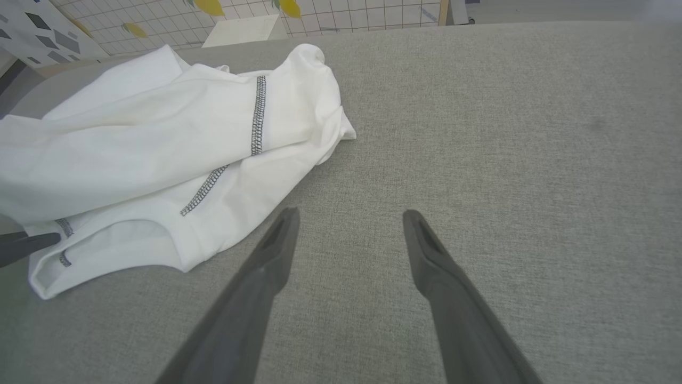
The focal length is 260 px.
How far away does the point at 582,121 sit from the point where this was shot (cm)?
18.7 cm.
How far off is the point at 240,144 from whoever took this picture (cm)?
20.3 cm.
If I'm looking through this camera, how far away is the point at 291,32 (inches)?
30.6 in.
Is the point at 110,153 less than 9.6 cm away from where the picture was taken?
No.
